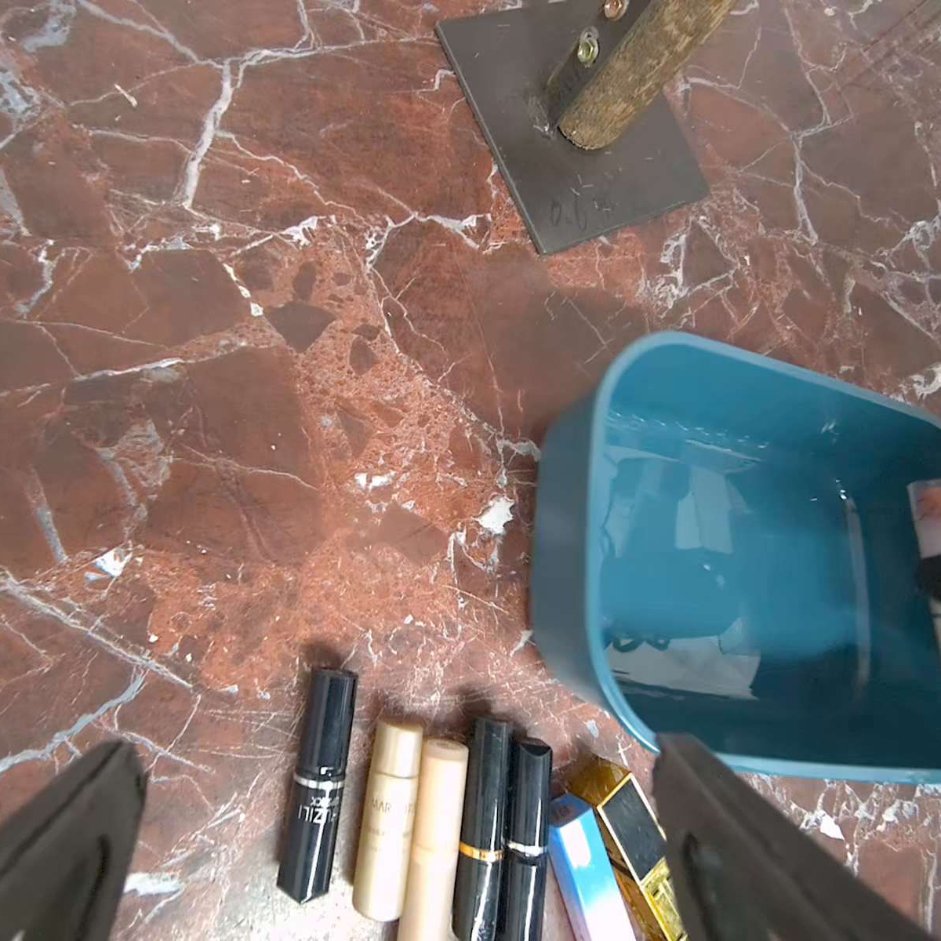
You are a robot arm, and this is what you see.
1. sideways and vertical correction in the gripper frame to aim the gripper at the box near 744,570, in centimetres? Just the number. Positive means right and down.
[19.9, 9.6]
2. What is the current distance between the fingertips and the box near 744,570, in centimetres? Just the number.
28.4
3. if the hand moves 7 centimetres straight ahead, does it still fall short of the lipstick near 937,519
Yes
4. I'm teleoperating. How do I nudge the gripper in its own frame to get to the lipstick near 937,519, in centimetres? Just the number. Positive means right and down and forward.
[27.7, 5.5, 16.5]
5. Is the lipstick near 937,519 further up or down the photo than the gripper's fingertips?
Up
